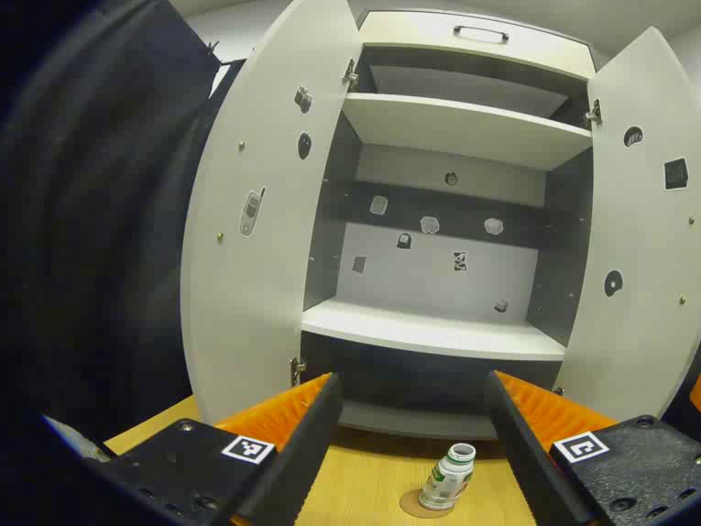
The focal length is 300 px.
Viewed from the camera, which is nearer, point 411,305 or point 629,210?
point 629,210

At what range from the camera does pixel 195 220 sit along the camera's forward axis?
8.41 inches

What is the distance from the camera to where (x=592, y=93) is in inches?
11.89

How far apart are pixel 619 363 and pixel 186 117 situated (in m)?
1.350

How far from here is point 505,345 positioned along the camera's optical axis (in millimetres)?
426

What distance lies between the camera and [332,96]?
0.391 meters

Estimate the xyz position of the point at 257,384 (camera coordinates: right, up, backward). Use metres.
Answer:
(-0.127, -0.175, -0.337)

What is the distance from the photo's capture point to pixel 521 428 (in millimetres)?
78

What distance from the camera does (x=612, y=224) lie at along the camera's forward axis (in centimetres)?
28.7

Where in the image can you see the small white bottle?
[448, 478]

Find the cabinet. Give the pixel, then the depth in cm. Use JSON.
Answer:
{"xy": [454, 185], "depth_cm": 65.8}

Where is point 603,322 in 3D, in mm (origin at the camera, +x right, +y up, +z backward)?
(337, -103, -283)

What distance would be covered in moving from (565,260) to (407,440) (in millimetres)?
549

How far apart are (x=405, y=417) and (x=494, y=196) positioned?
0.606m

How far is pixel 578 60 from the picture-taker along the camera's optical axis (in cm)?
30.5

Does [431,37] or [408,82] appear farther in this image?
[408,82]

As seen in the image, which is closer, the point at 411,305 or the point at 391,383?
the point at 391,383

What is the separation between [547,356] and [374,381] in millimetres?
375

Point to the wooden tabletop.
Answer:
(372, 497)

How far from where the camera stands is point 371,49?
1.458 feet
